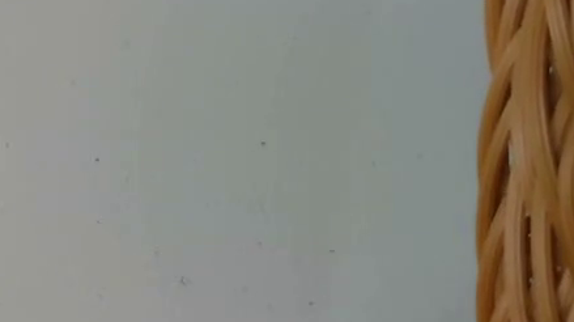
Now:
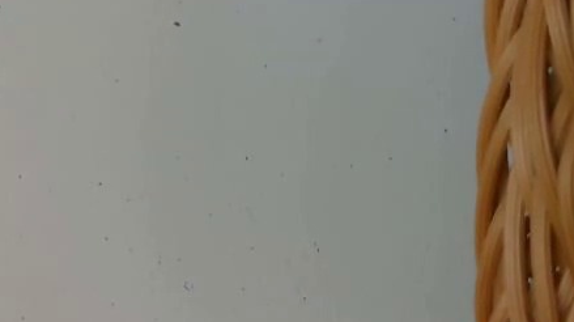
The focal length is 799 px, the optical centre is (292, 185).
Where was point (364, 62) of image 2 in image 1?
[401, 45]
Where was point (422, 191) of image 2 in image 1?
[454, 194]
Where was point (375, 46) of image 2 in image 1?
[416, 28]
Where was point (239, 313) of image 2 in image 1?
[242, 315]
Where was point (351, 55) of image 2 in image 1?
[388, 36]
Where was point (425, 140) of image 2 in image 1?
[462, 138]
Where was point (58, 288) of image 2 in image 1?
[40, 274]
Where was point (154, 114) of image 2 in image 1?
[163, 86]
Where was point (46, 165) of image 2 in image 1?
[36, 134]
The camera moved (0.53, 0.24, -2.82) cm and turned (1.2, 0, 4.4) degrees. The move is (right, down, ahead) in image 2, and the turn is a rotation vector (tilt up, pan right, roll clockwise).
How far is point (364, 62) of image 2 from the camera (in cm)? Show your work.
Match in image 1: (401, 45)
Lens distortion: small
Without the rotation = (401, 45) rotated by (-1.2, 0, -4.4) degrees = (390, 54)
Shift in x = 390 - 364 = 26 px
Pixels from centre = 390 - 292 = 98 px
Depth = (focal length * move right - pixels from centre * move ahead) / shift = (799 * 0.53 - 98 * (-2.82)) / 26 = (423.47 - (-276.36)) / 26 = 699.83 / 26 = 26.9 cm
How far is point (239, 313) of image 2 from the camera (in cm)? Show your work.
Match in image 1: (242, 315)
Lens distortion: small
Without the rotation = (242, 315) rotated by (-1.2, 0, -4.4) degrees = (253, 336)
Shift in y = 336 - 313 = 23 px
Pixels from centre = 336 - 185 = 151 px
Depth = (focal length * move down - pixels from centre * move ahead) / shift = (799 * 0.24 - 151 * (-2.82)) / 23 = (191.76 - (-425.82)) / 23 = 617.58 / 23 = 26.9 cm
